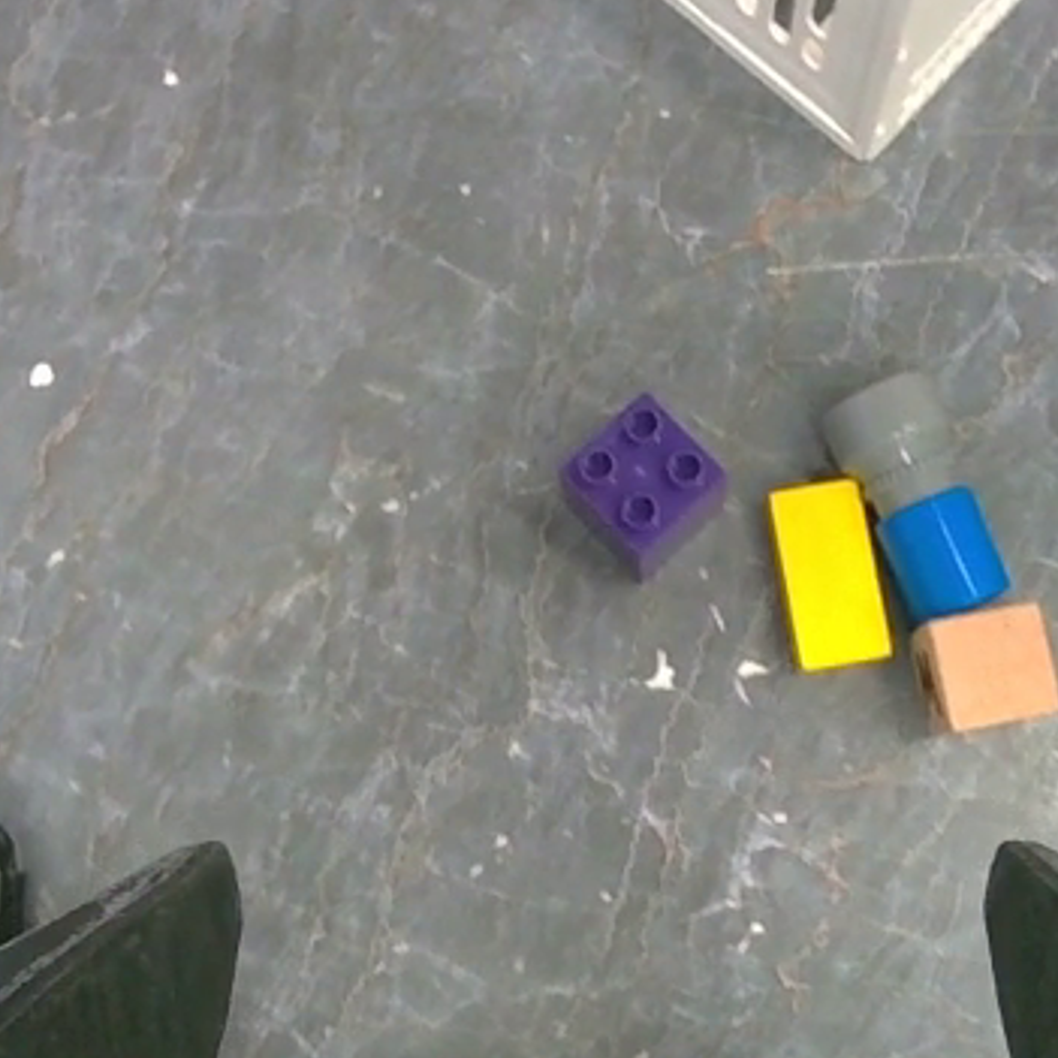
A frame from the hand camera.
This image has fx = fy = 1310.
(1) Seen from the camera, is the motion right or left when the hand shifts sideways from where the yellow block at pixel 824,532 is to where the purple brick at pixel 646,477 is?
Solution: left
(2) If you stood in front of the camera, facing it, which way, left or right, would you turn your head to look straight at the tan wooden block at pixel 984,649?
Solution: left
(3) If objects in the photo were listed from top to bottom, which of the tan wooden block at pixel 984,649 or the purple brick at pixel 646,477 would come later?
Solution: the tan wooden block
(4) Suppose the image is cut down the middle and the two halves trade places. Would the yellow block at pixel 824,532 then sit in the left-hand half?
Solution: yes
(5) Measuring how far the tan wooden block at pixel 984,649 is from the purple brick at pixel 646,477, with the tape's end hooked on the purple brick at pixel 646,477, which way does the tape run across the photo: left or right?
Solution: right
